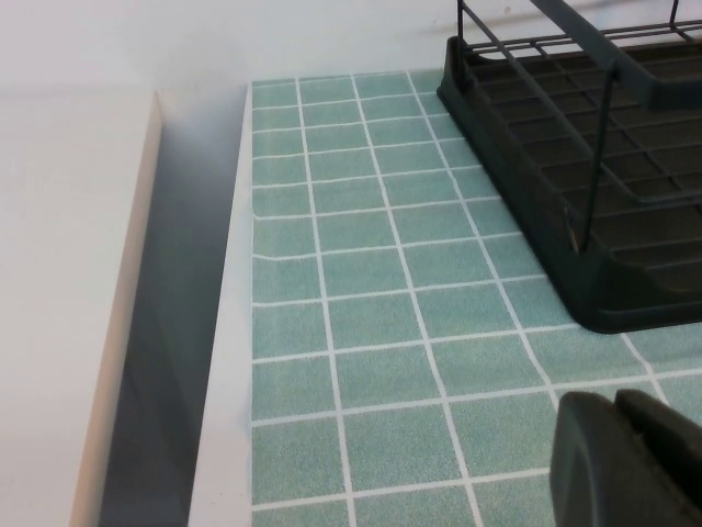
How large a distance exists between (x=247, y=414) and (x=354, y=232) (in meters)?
0.14

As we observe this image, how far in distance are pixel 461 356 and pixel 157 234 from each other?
394 mm

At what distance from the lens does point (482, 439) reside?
277 millimetres

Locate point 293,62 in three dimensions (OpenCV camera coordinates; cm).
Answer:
(-4.9, -17.1, 55.0)

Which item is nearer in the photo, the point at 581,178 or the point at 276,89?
the point at 581,178

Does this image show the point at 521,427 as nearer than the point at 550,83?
Yes

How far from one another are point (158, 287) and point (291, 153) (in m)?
0.26

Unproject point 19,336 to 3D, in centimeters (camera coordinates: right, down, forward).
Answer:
(-16.6, 3.3, 33.4)

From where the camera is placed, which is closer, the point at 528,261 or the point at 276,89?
the point at 528,261

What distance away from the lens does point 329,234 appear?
0.39 meters

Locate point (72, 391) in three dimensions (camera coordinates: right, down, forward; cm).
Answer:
(-12.7, 5.5, 30.5)

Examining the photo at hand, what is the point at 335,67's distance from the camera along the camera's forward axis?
557mm

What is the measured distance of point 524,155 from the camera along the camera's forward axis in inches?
15.63

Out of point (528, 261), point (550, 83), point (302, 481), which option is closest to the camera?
point (302, 481)

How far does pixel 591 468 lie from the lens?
0.09m

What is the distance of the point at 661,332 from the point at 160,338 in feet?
1.67

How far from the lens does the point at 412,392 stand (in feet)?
0.98

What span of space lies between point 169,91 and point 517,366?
383mm

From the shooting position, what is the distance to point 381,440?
0.911ft

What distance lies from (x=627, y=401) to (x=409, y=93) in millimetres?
456

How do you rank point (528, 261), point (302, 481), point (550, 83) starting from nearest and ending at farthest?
1. point (302, 481)
2. point (528, 261)
3. point (550, 83)

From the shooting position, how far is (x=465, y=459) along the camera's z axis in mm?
270

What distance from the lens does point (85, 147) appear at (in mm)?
484
